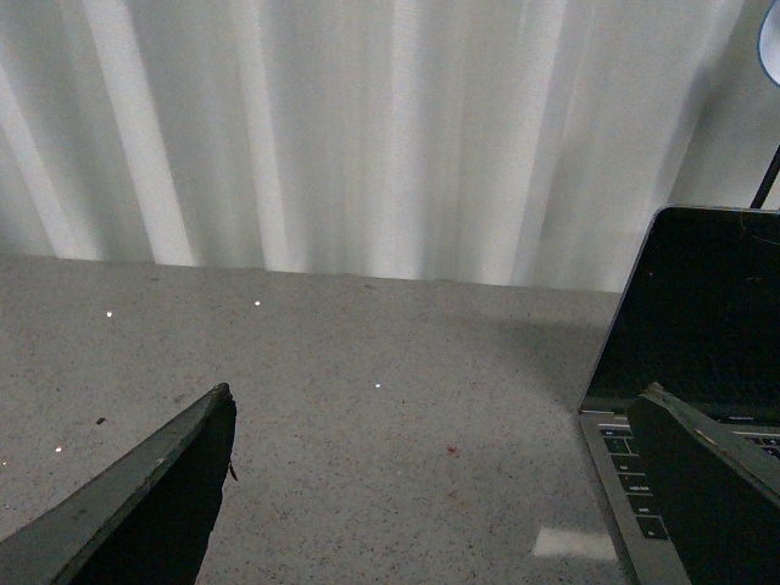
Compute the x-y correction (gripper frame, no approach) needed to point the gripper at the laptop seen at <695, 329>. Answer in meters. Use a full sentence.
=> The sideways and vertical offset from the gripper's axis to the laptop seen at <695, 329> is 0.221 m right and 0.132 m down.
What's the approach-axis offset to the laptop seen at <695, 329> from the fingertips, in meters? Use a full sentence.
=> Measured along the approach axis, the fingertips are short of the laptop seen at <695, 329> by 0.225 m.
